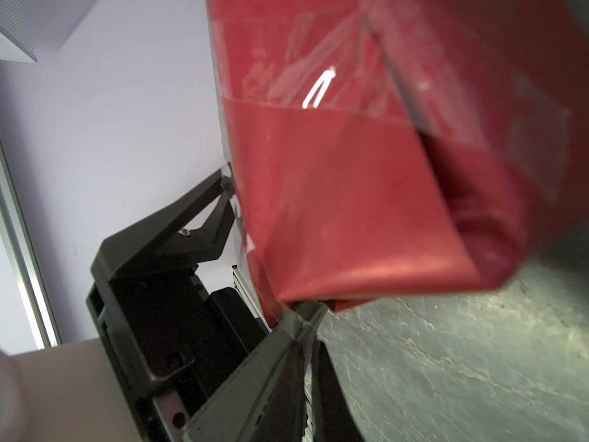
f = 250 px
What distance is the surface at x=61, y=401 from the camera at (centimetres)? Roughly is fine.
10

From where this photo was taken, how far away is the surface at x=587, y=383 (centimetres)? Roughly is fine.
8

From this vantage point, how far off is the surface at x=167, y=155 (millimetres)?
566

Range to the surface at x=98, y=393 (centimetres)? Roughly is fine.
11

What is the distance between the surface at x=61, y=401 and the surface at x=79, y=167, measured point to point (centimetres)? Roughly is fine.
56

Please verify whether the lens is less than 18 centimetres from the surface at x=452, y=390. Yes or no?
yes

